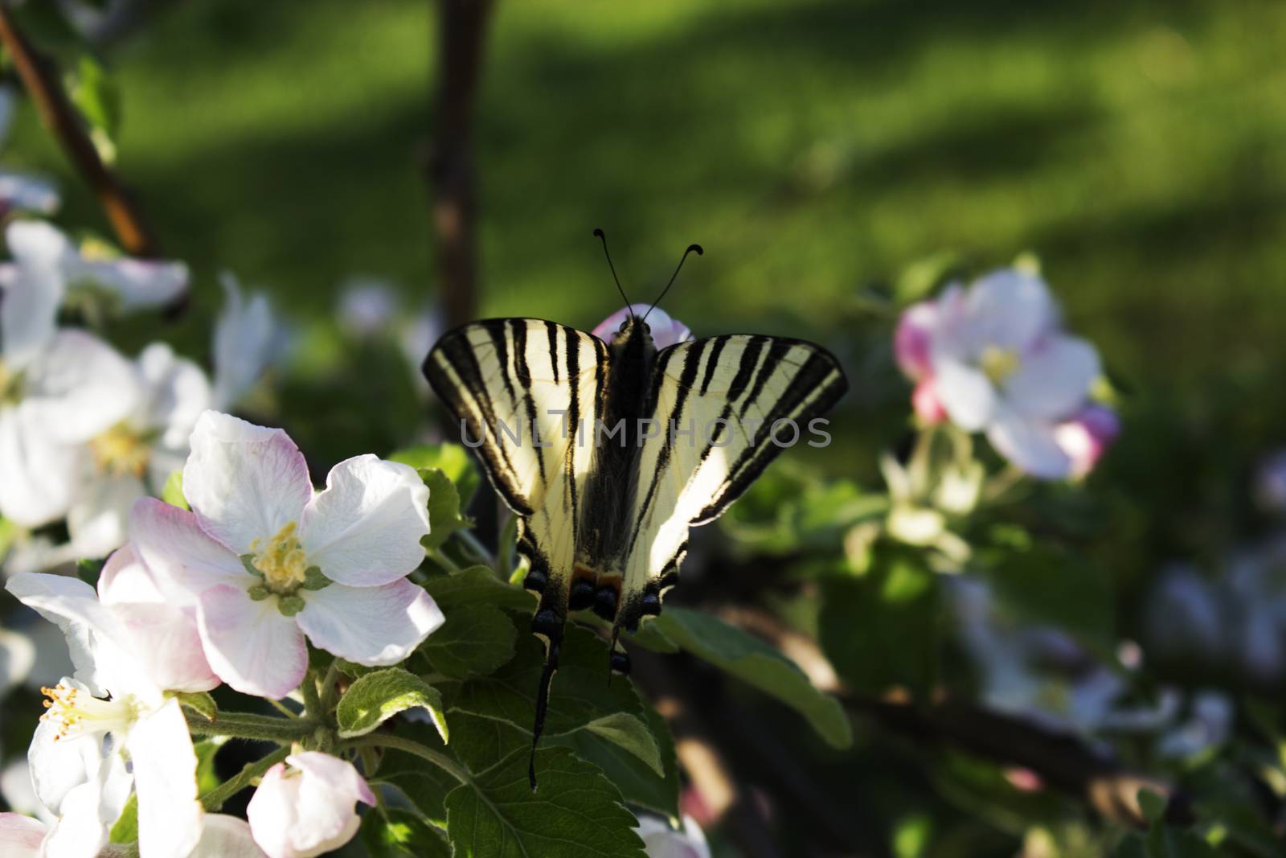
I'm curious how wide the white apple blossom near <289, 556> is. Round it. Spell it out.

Four centimetres

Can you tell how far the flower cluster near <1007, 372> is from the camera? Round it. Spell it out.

Thirty-two centimetres

